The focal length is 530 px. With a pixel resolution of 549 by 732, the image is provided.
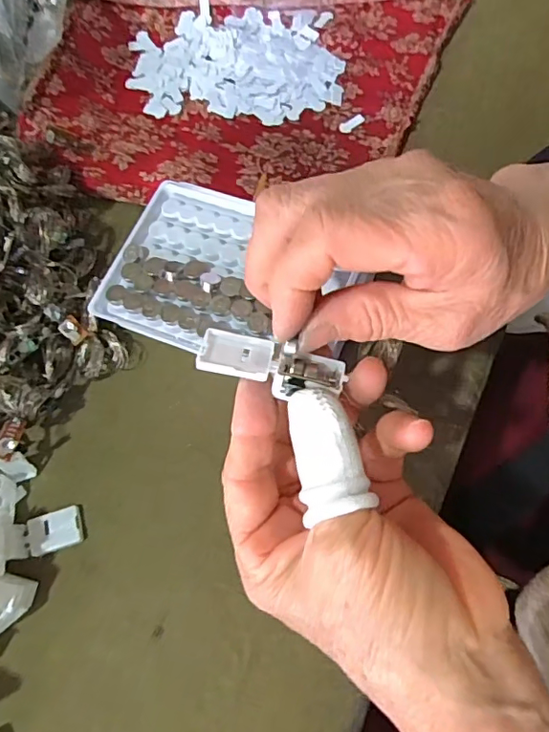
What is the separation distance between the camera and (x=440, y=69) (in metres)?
0.368

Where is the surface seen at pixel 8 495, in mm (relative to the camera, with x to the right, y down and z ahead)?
(-141, 69, 282)

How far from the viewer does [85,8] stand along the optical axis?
39.4 centimetres

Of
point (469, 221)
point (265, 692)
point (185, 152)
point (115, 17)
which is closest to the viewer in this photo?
point (469, 221)

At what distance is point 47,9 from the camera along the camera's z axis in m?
0.371

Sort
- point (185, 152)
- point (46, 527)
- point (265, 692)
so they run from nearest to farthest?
point (265, 692) → point (46, 527) → point (185, 152)

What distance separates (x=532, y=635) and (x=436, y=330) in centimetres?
17.5

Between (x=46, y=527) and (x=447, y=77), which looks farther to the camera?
(x=447, y=77)

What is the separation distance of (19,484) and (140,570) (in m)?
0.084

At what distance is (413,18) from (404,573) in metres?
0.383

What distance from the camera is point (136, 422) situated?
30.1 cm

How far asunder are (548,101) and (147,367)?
319 millimetres

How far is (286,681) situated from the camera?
9.64 inches

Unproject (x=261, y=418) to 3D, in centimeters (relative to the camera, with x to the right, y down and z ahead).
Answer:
(-0.5, 2.0, 20.1)

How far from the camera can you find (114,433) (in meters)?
0.300

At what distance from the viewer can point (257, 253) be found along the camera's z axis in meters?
0.187

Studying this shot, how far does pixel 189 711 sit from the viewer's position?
0.241 metres

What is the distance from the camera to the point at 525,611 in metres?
0.269

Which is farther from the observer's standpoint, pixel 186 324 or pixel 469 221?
pixel 186 324

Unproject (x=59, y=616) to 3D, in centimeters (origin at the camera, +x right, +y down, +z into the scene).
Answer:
(-10.6, 12.4, 26.3)

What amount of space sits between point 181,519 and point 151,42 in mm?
352

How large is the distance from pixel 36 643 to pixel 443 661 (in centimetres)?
19.8

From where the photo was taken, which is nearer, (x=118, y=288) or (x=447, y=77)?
(x=118, y=288)
